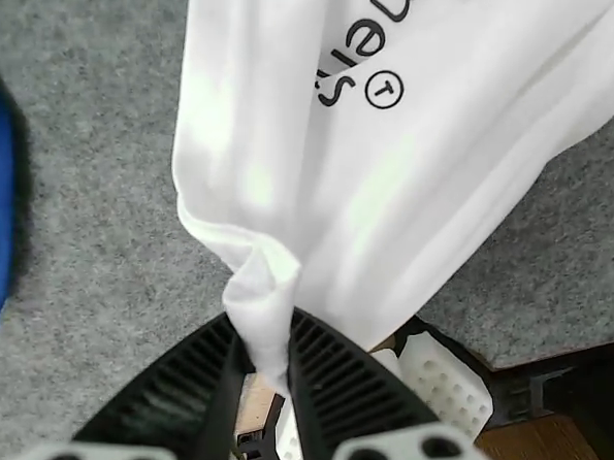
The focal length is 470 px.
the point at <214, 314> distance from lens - 21.4 cm.
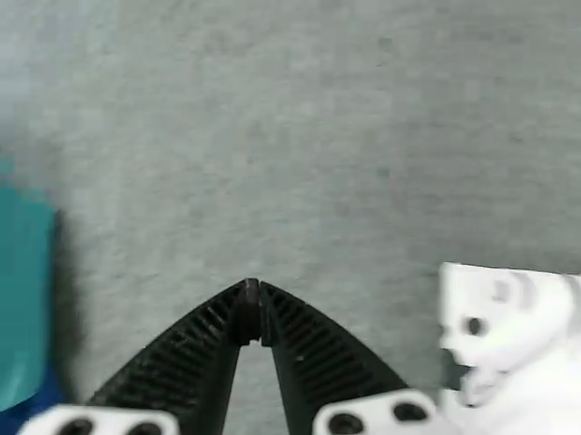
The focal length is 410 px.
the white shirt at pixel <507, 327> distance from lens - 23.9 cm.
